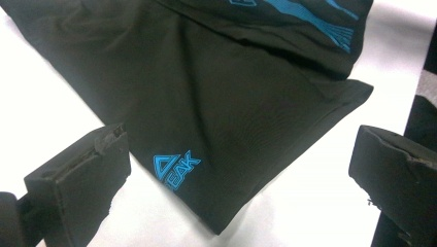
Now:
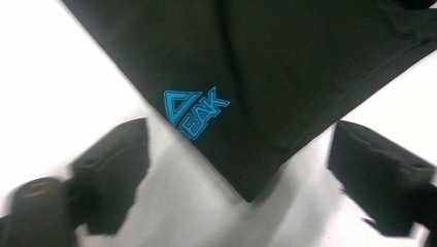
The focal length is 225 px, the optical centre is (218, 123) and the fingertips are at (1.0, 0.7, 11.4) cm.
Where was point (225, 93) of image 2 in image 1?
[197, 154]
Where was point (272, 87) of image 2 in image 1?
[233, 147]
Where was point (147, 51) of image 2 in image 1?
[141, 128]
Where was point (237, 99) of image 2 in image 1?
[206, 157]
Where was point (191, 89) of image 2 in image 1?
[172, 153]
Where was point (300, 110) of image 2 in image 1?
[255, 162]
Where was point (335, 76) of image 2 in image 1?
[280, 135]
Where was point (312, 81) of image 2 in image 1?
[263, 140]
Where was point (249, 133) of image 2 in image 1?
[216, 182]
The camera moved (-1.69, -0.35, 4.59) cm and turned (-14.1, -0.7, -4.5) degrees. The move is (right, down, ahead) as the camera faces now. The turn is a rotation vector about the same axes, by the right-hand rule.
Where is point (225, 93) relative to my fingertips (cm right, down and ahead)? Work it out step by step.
Same point in image 1: (197, 154)
Lens distortion: small
Corrected for the turn = (197, 154) rotated by (14.1, 0.7, 4.5) degrees = (200, 97)
Parallax in x = 200 - 225 = -25 px
Pixels from centre = 200 - 218 = -18 px
Depth = (focal length * move right - pixels from centre * move ahead) / parallax = (225 * (-1.69) - (-18) * 4.59) / (-25) = (-380.25 - (-82.62)) / (-25) = -297.63 / (-25) = 11.9 cm
Right of the camera = (x - centre x) * depth / focal length = (225 - 218) * 11.9 / 225 = 0.4 cm
Down from the camera = (y - centre y) * depth / focal length = (93 - 123) * 11.9 / 225 = -1.6 cm
From the fingertips = (right, down, depth) - fingertips = (0.4, -1.6, 11.9) - (1.0, 0.7, 11.4) = (-0.6, -2.3, 0.5) cm
Between the fingers? no
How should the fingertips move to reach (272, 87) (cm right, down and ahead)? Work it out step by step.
Same point in image 1: (233, 147)
Lens distortion: small
Corrected for the turn = (233, 147) rotated by (14.1, 0.7, 4.5) degrees = (236, 93)
Parallax in x = 236 - 272 = -36 px
Pixels from centre = 236 - 218 = 18 px
Depth = (focal length * move right - pixels from centre * move ahead) / parallax = (225 * (-1.69) - 18 * 4.59) / (-36) = (-380.25 - 82.62) / (-36) = -462.87 / (-36) = 12.9 cm
Right of the camera = (x - centre x) * depth / focal length = (272 - 218) * 12.9 / 225 = 3.1 cm
Down from the camera = (y - centre y) * depth / focal length = (87 - 123) * 12.9 / 225 = -2.1 cm
From the fingertips = (right, down, depth) - fingertips = (3.1, -2.1, 12.9) - (1.0, 0.7, 11.4) = (2.1, -2.8, 1.5) cm
Between the fingers? no
